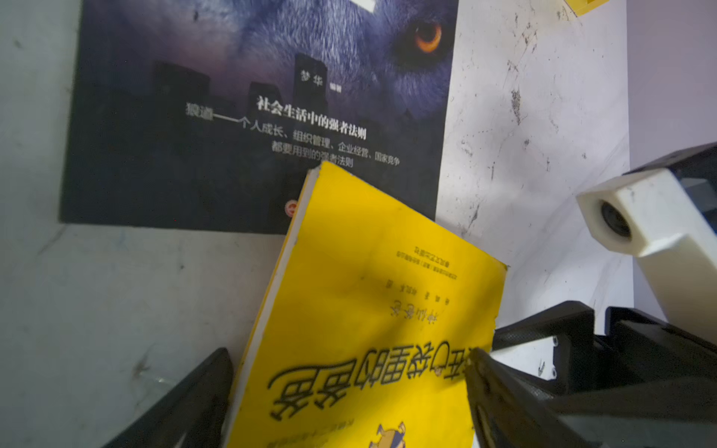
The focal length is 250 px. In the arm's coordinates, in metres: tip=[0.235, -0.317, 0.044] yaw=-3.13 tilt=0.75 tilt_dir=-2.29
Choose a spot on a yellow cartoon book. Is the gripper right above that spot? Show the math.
Yellow cartoon book: at (382, 301)
Where the gripper would land: (345, 363)
Error right in the image ≈ 0.017 m
Error up in the image ≈ 0.021 m
Image right, in the arm's axes = (cos(yaw), sin(yaw)) = (cos(-3.13), sin(-3.13)) = (-1.000, -0.012)
Image up, in the arm's axes = (-sin(yaw), cos(yaw)) = (0.012, -1.000)
Move = error right × image right + error up × image up = 0.017 × (-1.000, -0.012) + 0.021 × (0.012, -1.000) = (-0.017, -0.021) m
Target = tip + move = (0.235, -0.317) + (-0.017, -0.021) = (0.218, -0.338) m
Distance to move = √((-0.017)² + (-0.021)²) = 0.027 m
Lined up (within 0.02 m)? 0.027 ≥ 0.02, so no
